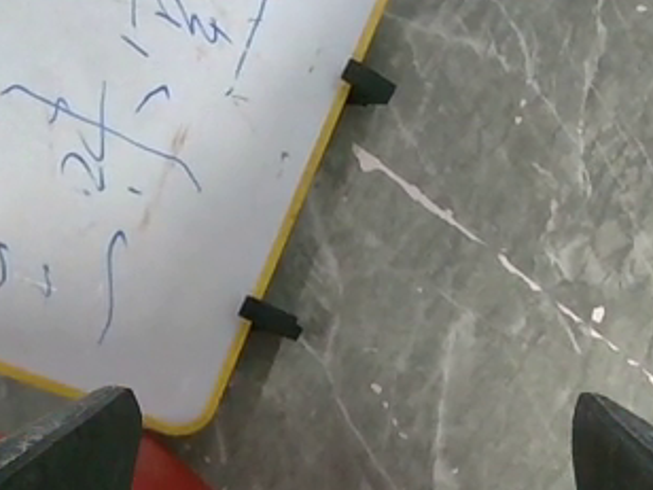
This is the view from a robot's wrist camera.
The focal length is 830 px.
i need the depth for point (51, 378)
Measure in inches. Answer in a sentence. Its depth is about 17.6 inches.
Estimate how far point (480, 172) lies from point (39, 58) in the physical scene. Measure in inches. Tell me briefly. About 9.7 inches apart.
If I'm looking through this camera, how far away is point (45, 153), in inches? Answer in a sentence. I'd say 17.9 inches.
is the camera less than 9.3 inches away from point (607, 440)
Reply YES or NO. YES
how far between point (509, 149) and point (45, 153)
Measure in inches. Tell me briefly. 10.0 inches
How far from the camera would you say point (189, 380) is, in inches? Tell me briefly. Approximately 18.2 inches.
What's the distance to point (480, 172) from the camera position, in inches? Answer in a sentence. It's 18.8 inches away.
please estimate depth for point (509, 149)
Measure in inches. Answer in a sentence. I'd say 18.7 inches.
